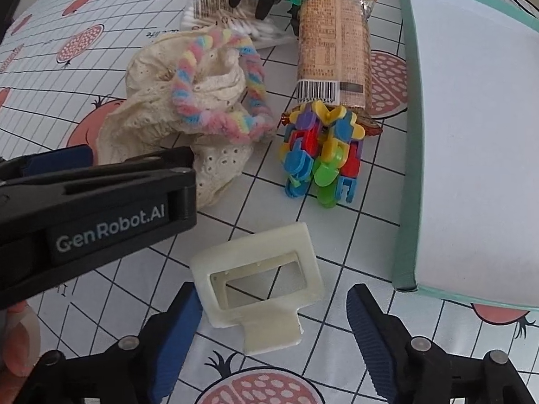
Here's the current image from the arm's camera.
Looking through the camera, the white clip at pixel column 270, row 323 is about 0.107 m away.
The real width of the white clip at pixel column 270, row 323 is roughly 0.048 m.
